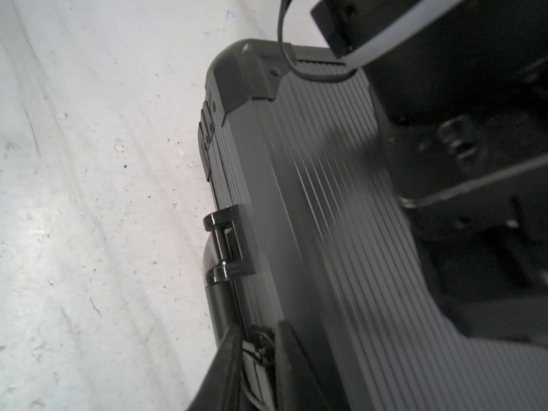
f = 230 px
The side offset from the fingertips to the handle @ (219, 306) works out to 1.2 in left.
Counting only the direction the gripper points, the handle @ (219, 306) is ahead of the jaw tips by 1.5 in.
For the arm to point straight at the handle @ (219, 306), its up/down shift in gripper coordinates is 1.0 in down.
